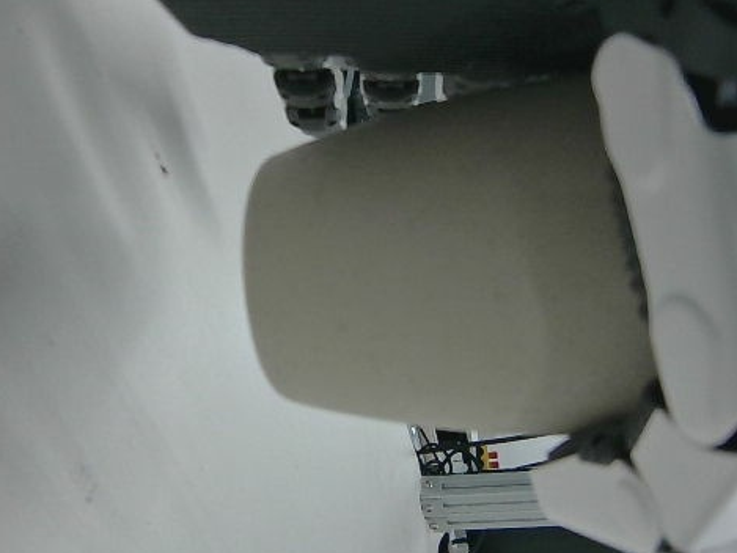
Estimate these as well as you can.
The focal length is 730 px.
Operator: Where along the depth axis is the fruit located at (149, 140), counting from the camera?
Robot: not in view
